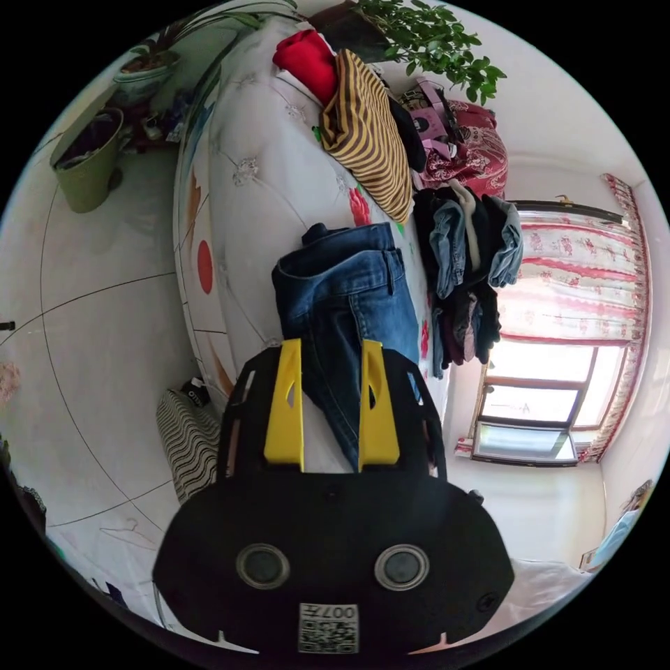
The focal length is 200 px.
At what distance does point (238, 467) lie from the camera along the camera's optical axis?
0.055m

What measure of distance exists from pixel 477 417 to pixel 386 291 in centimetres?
329.8

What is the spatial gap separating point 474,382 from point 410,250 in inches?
99.60

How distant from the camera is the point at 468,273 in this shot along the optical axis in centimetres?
76.6

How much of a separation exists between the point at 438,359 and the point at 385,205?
0.924m

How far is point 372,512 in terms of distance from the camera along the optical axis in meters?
0.041

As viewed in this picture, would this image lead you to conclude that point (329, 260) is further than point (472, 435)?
No

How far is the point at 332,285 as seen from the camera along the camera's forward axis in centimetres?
20.9

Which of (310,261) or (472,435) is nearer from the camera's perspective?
(310,261)

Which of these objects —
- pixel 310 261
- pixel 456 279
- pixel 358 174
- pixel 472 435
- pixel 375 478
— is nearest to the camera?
pixel 375 478

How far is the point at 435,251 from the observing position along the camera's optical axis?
694 mm

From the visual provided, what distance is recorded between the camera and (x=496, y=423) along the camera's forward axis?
227.5 centimetres

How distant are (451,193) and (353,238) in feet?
2.642

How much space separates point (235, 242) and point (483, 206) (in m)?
0.929

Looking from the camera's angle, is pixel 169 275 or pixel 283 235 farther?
pixel 169 275

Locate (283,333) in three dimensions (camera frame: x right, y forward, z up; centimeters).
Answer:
(-6.3, 21.6, 0.7)

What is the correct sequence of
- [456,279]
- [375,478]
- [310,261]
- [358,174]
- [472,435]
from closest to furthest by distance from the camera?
[375,478] < [310,261] < [358,174] < [456,279] < [472,435]

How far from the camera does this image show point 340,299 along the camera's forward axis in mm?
215

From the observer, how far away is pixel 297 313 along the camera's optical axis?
198 millimetres

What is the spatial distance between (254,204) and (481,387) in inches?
122.12

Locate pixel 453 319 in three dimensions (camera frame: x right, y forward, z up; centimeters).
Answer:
(59.7, 91.8, 10.3)

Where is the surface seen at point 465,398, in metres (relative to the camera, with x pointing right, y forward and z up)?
(1.846, 2.441, -0.859)

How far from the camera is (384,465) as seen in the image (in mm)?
60
